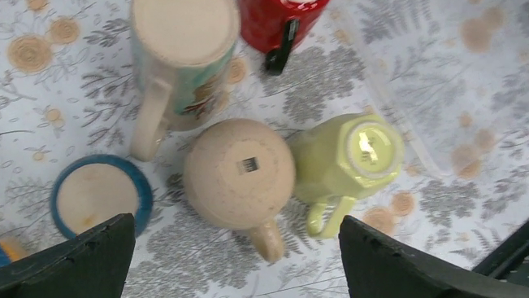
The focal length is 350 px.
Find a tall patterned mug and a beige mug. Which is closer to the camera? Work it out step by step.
Tall patterned mug: at (184, 10), depth ≈ 23.5 cm
Beige mug: at (239, 171), depth ≈ 28.1 cm
Comparison: 23.5 < 28.1
Answer: tall patterned mug
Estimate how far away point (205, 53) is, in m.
0.236
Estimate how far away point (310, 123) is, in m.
0.395
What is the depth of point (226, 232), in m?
0.363
